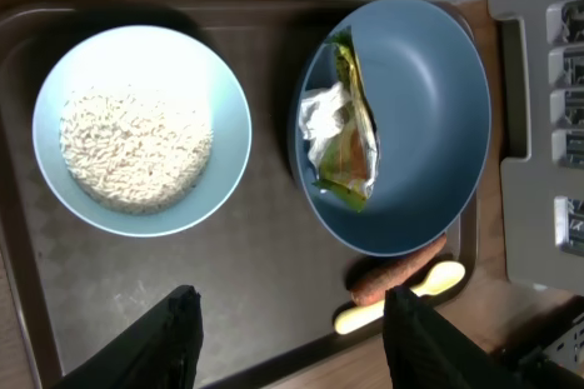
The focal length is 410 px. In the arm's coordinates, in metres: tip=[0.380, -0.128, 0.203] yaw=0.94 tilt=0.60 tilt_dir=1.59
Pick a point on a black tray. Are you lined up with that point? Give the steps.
Black tray: pixel (268, 268)
Where the gripper would land if it went straight down: (147, 189)
Error right in the picture ≈ 0.097 m
Error up in the picture ≈ -0.075 m
Picture right, in the arm's axes = (cos(yaw), sin(yaw)) = (cos(0.94), sin(0.94)) = (0.590, 0.808)
Picture up, in the arm's axes = (-sin(yaw), cos(yaw)) = (-0.808, 0.590)
Move = error right × picture right + error up × picture up = 0.097 × (0.590, 0.808) + (-0.075) × (-0.808, 0.590) = (0.118, 0.034) m
New position = tip + move = (0.380, -0.128) + (0.118, 0.034) = (0.498, -0.094) m
Length of the move = √(0.118² + 0.034²) = 0.123 m
Lined up (within 0.02 m)? 0.123 ≥ 0.02, so no
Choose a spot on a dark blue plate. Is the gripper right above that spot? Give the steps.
Dark blue plate: pixel (427, 88)
Where the gripper would land if it went straight down: (147, 189)
Error right in the picture ≈ 0.249 m
Error up in the picture ≈ 0.076 m
Picture right, in the arm's axes = (cos(yaw), sin(yaw)) = (cos(0.94), sin(0.94)) = (0.590, 0.808)
Picture up, in the arm's axes = (-sin(yaw), cos(yaw)) = (-0.808, 0.590)
Move = error right × picture right + error up × picture up = 0.249 × (0.590, 0.808) + 0.076 × (-0.808, 0.590) = (0.086, 0.246) m
New position = tip + move = (0.380, -0.128) + (0.086, 0.246) = (0.466, 0.118) m
Length of the move = √(0.086² + 0.246²) = 0.261 m
Lined up (within 0.02 m)? 0.261 ≥ 0.02, so no
